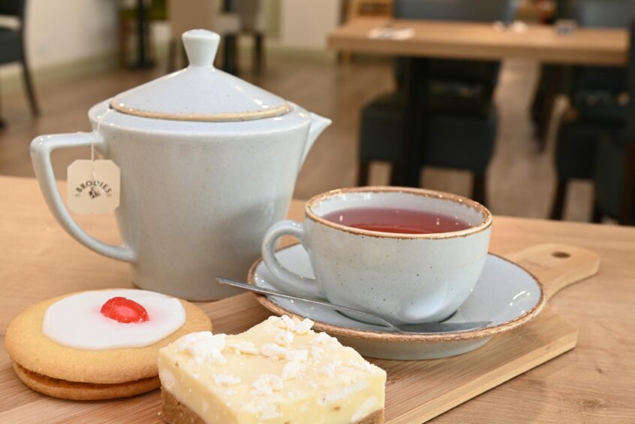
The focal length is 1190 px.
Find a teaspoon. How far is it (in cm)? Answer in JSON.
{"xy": [374, 317], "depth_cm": 67.2}
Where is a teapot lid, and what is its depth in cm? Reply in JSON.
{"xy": [200, 91], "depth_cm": 72.8}
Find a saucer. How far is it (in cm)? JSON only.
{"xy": [378, 341], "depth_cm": 65.5}
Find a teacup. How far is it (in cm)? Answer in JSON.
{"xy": [386, 252], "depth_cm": 65.1}
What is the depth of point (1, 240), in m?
0.843
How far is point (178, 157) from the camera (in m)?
0.705
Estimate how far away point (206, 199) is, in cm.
72.3
